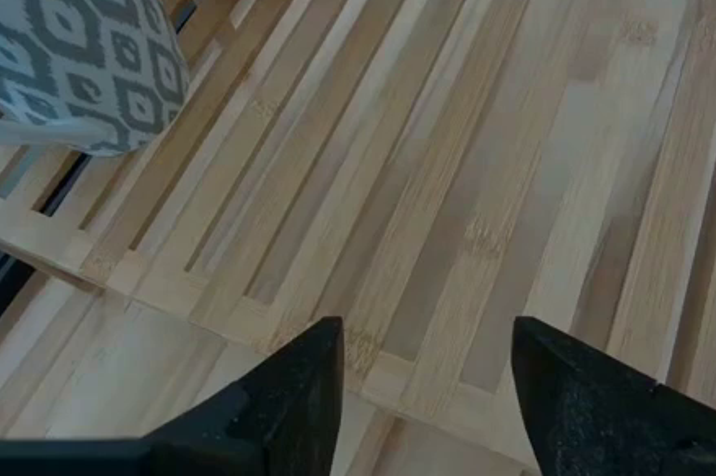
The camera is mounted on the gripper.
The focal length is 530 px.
Prompt: The mug seen at x=28, y=36 - right of the hand or not? Answer yes or no.
Response: No

Prompt: After a 20 cm push forward along its pointing axis, is the end effector still shy of the mug seen at x=28, y=36? Answer yes or no.
Response: No

Prompt: Quick one: in the hand's frame, is the mug seen at x=28, y=36 up or down from the tool line, and how far?
Response: Up: 6.3 cm

